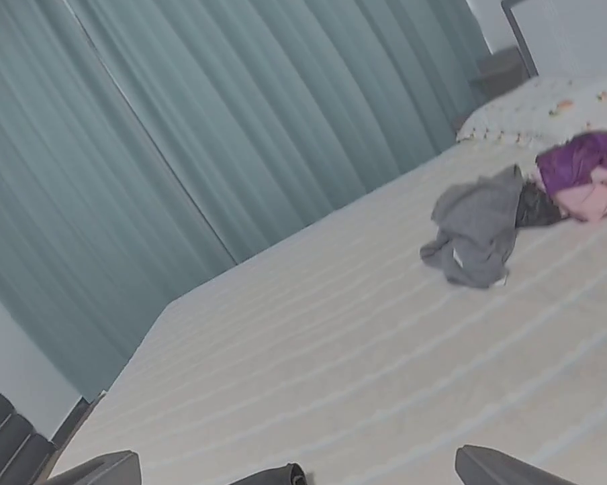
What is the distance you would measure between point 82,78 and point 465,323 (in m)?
1.987

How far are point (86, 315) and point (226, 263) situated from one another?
1034 millimetres

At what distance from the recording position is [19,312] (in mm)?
1942

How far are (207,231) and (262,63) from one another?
884mm

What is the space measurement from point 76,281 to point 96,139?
0.871m

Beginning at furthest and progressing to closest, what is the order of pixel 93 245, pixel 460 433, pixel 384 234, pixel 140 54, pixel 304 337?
pixel 93 245
pixel 140 54
pixel 384 234
pixel 304 337
pixel 460 433

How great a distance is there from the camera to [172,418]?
645 millimetres

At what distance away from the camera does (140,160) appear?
1.682 meters

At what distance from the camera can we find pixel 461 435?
12.72 inches

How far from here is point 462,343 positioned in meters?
0.443

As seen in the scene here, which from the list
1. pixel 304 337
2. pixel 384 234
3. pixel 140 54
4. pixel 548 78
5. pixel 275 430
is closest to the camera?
pixel 275 430

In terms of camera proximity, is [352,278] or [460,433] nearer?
[460,433]

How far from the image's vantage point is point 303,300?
0.837 meters

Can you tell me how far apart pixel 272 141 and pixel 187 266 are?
817 mm

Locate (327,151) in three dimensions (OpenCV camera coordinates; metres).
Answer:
(0.118, -0.445, 1.700)

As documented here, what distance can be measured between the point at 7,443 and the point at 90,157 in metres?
1.782

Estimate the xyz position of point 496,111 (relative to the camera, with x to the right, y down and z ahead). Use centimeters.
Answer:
(68.5, -47.9, 113.1)

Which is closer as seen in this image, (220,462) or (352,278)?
(220,462)

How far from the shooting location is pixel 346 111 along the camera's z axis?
164.3cm

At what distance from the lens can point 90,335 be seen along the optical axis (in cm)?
200.1

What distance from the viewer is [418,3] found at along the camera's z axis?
1485mm

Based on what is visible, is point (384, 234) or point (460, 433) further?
point (384, 234)

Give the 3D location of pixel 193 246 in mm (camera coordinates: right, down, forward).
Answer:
(-595, 16, 1831)
